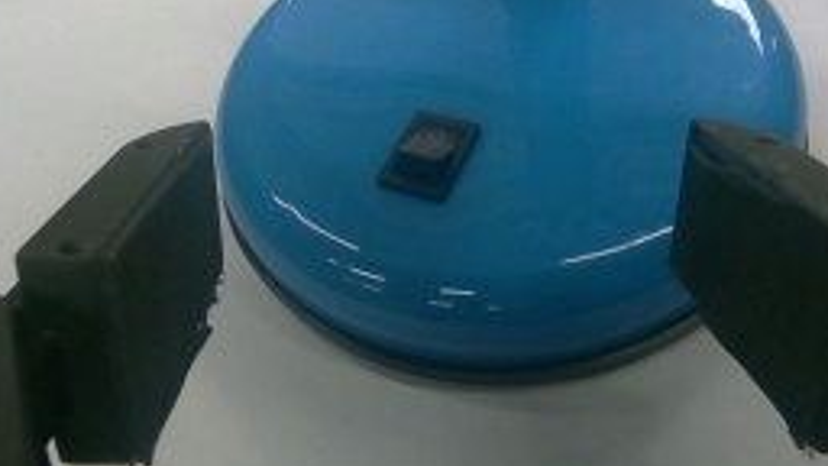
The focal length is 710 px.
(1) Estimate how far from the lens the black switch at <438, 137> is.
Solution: 5.9 inches
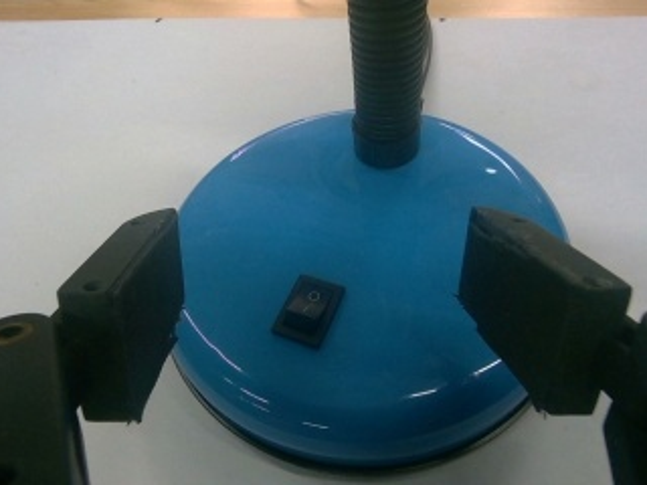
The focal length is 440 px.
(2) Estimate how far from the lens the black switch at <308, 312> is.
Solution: 5.0 inches
